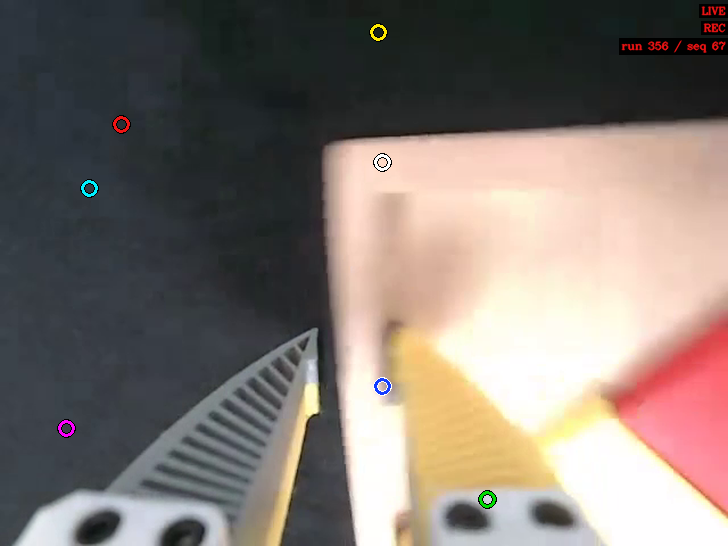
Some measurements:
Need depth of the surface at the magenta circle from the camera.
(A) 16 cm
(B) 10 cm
(A) 16 cm
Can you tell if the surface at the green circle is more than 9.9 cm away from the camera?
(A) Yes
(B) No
(B) No
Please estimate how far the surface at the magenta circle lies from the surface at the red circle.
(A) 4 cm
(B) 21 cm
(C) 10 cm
(C) 10 cm
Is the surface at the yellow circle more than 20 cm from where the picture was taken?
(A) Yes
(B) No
(B) No
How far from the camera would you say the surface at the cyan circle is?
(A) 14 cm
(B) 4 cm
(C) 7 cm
(A) 14 cm
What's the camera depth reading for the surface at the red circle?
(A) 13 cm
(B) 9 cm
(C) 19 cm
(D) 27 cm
(A) 13 cm
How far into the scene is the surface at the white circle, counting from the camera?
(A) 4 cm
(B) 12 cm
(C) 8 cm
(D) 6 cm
(B) 12 cm
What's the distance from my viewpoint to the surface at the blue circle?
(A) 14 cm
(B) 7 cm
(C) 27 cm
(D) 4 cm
(A) 14 cm
